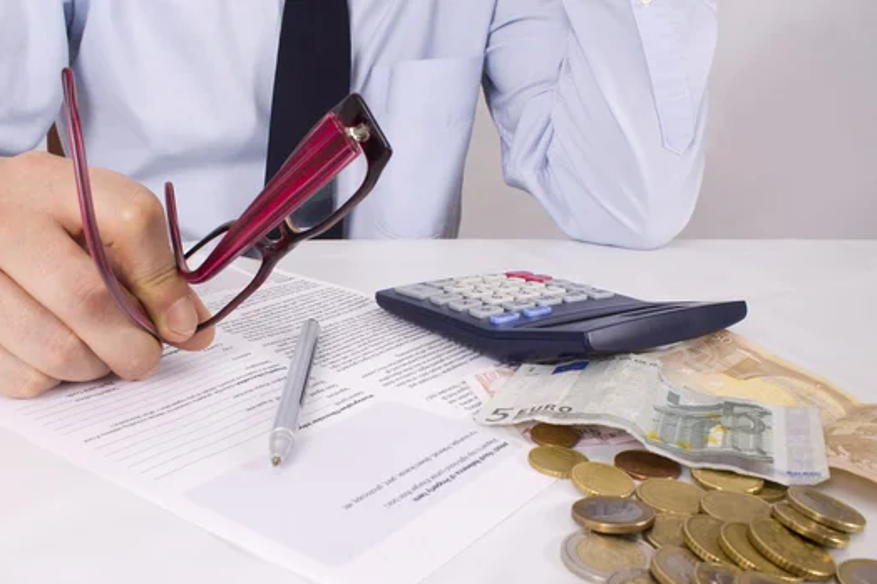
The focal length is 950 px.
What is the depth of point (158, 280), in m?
0.379
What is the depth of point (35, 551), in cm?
28.9
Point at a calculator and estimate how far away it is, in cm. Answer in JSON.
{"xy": [553, 315], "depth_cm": 43.9}
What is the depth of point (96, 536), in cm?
29.7
